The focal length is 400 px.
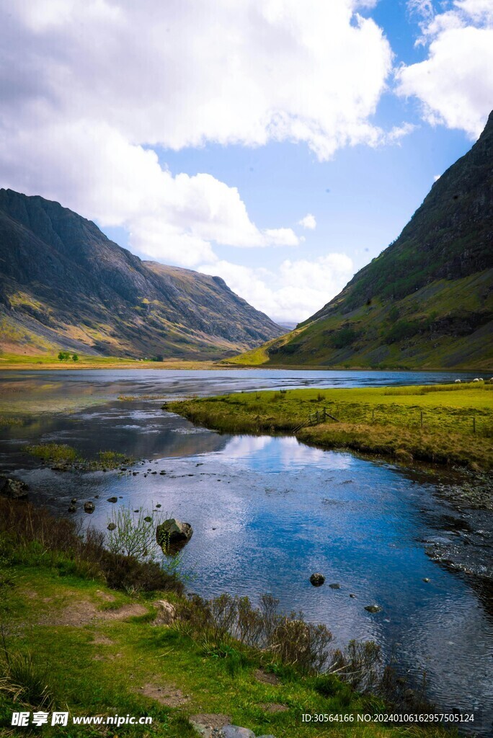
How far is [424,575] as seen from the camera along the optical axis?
20.0m

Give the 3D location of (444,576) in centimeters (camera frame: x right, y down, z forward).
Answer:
(970, 1020, 1977)

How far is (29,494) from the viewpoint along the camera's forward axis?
1209 inches

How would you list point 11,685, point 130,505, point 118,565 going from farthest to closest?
point 130,505 > point 118,565 > point 11,685

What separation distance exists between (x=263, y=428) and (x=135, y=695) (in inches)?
2113

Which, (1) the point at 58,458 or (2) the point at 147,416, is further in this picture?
(2) the point at 147,416

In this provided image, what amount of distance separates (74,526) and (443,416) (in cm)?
4624

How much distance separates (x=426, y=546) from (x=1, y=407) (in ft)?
268

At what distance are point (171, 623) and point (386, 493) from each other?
23.2 m

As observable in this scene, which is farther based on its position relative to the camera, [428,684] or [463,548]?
[463,548]

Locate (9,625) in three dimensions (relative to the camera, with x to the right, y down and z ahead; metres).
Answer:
(-7.21, 7.80, 12.27)

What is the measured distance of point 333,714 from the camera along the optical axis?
10.0 metres

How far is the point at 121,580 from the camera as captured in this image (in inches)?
705

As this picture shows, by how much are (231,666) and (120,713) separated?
371 centimetres

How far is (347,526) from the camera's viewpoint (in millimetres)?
26312

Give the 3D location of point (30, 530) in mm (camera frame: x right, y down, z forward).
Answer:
(-10837, 8123, 20234)

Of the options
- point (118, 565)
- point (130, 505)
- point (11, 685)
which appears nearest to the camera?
point (11, 685)

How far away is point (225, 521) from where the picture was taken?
27.0 metres

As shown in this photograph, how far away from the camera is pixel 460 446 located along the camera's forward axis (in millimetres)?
41906

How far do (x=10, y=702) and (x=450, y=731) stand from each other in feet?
35.9

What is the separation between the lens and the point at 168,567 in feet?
66.4

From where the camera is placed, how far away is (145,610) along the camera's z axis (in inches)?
598
